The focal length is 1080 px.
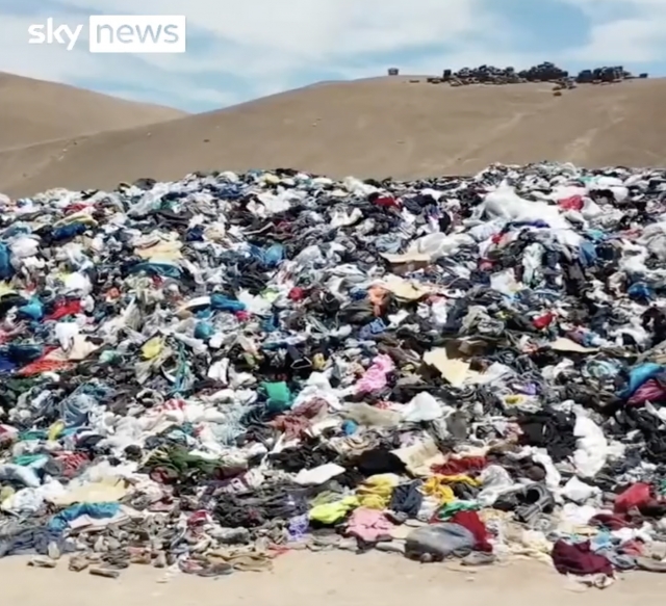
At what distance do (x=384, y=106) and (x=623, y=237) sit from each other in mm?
27047

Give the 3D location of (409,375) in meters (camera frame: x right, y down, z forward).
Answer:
(0.59, 0.56, 8.35)

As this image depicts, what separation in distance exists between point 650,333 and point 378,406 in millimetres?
2431

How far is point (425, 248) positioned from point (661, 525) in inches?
194

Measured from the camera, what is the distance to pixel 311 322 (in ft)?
31.0

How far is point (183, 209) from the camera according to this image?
12.7 m

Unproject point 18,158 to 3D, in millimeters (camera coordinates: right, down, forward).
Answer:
(-11354, -5217, 38844)

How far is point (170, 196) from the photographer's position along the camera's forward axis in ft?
44.3

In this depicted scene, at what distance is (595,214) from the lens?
11.3m

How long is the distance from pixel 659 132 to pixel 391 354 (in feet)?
78.6

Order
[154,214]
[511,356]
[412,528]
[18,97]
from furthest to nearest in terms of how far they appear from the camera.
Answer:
[18,97], [154,214], [511,356], [412,528]

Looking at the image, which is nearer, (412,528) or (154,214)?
(412,528)

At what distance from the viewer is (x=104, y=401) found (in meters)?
8.63

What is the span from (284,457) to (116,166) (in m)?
28.0

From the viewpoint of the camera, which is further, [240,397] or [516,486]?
[240,397]

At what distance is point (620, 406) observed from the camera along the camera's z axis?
7.57 meters

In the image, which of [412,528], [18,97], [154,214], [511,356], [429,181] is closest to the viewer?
[412,528]

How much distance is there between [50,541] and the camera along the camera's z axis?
257 inches

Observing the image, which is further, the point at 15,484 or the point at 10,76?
the point at 10,76

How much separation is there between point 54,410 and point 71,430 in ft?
1.61

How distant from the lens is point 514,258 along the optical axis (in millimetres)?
9906

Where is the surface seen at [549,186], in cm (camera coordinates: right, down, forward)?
(258, -138, 1279)

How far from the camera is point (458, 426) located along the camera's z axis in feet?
24.3
